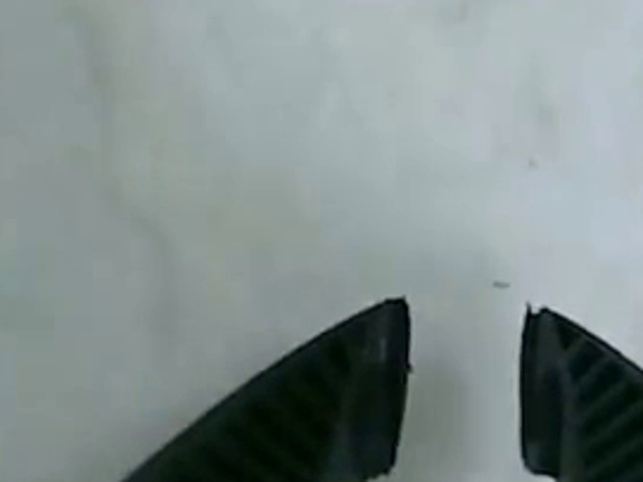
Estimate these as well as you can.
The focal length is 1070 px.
depth from camera for the spot at pixel 122,290
6.3 in
From the viewpoint of this shot, is the spot at pixel 620,162 under 3 in away?
No
how far apart the spot at pixel 463,62 and the spot at pixel 532,77
0.4 in
Roughly how far is the spot at pixel 32,39 from the spot at pixel 212,210 in the actual scene?
1.4 in
distance camera the spot at pixel 463,62
6.1 in
For the log: distance between the spot at pixel 122,290 and the spot at pixel 620,162?
2.9 in
Tell me the distance between the camera and the spot at pixel 532,77.
6.1 in
For this image, determine the depth of the spot at pixel 212,210.
6.2 in
